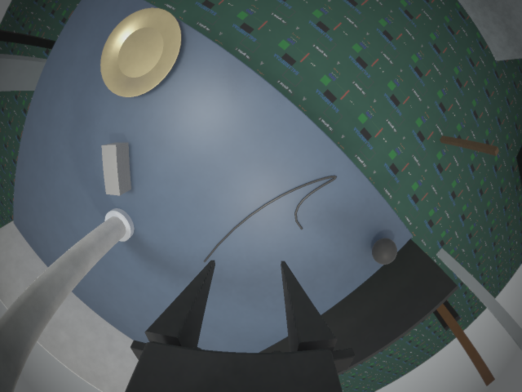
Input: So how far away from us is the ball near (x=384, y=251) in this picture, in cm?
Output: From where the picture was taken, the ball near (x=384, y=251) is about 44.5 centimetres away.
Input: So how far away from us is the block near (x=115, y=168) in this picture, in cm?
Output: From where the picture was taken, the block near (x=115, y=168) is about 40.3 centimetres away.
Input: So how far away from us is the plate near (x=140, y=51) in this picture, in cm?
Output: From where the picture was taken, the plate near (x=140, y=51) is about 36.2 centimetres away.
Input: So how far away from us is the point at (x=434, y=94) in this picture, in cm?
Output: From where the picture was taken, the point at (x=434, y=94) is about 112.7 centimetres away.
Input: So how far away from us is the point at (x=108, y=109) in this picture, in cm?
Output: From where the picture was taken, the point at (x=108, y=109) is about 40.7 centimetres away.
